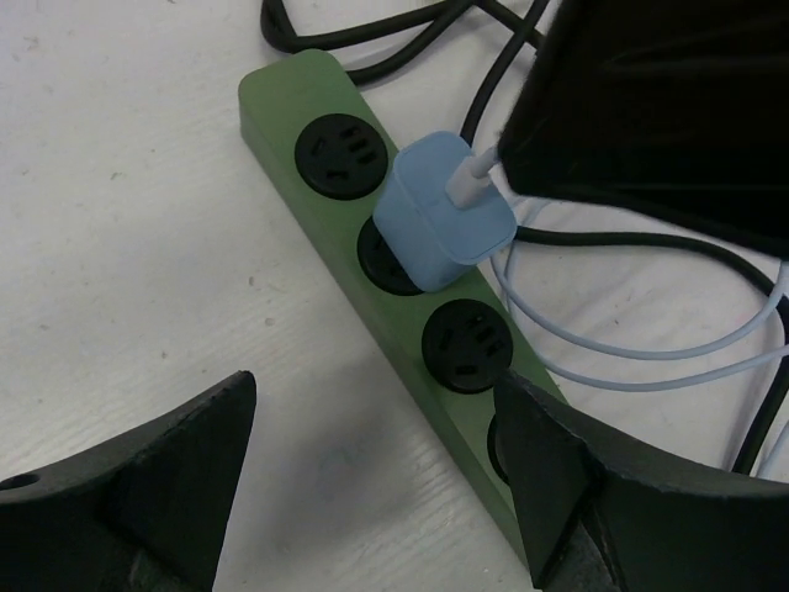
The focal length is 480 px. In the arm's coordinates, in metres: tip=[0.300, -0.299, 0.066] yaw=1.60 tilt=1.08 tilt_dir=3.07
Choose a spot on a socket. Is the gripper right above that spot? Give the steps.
Socket: at (407, 334)
Where the gripper would land: (355, 388)
Error right in the image: about 0.017 m
Error up in the image: about 0.019 m
Image right, in the arm's axes = (cos(yaw), sin(yaw)) = (cos(1.60), sin(1.60)) = (-0.029, 1.000)
Image up, in the arm's axes = (-sin(yaw), cos(yaw)) = (-1.000, -0.029)
Move = error right * image right + error up * image up = 0.017 * (-0.029, 1.000) + 0.019 * (-1.000, -0.029) = (-0.019, 0.016) m
New position = tip + move = (0.300, -0.299) + (-0.019, 0.016) = (0.281, -0.283) m
Length of the move = sqrt((-0.019)^2 + 0.016^2) = 0.025 m
Lined up (within 0.02 m)? 0.025 >= 0.02, so no
